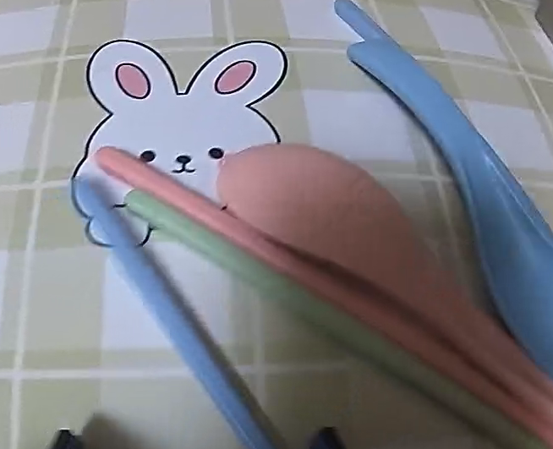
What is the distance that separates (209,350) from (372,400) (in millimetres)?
46

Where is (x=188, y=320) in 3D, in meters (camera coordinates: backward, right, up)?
(-0.137, -0.024, -0.026)

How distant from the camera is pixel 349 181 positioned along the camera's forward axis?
15.0cm

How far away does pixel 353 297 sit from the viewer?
0.459 feet

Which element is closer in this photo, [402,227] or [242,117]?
[402,227]

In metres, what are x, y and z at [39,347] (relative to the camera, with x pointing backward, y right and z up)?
(-0.128, -0.064, -0.033)

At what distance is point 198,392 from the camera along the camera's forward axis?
5.02 inches

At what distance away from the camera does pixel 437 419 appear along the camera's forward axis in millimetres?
132

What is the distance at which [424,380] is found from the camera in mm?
134

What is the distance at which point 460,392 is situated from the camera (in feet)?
0.437

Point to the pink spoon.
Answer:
(315, 209)

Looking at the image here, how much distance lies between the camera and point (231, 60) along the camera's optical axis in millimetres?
191

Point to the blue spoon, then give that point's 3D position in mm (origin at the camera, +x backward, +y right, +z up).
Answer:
(509, 243), at (-149, 72, -4)

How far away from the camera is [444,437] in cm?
13.0

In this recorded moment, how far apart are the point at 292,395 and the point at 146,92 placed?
4.52 inches

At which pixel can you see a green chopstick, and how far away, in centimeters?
(276, 283), 14.3 centimeters

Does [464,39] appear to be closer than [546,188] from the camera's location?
No

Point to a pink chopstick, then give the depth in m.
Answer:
(162, 183), 0.155 m

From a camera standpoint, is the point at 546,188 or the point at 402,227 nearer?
the point at 402,227

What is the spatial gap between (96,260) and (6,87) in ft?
0.287

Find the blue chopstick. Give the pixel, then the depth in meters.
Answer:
(187, 347), 0.133 meters
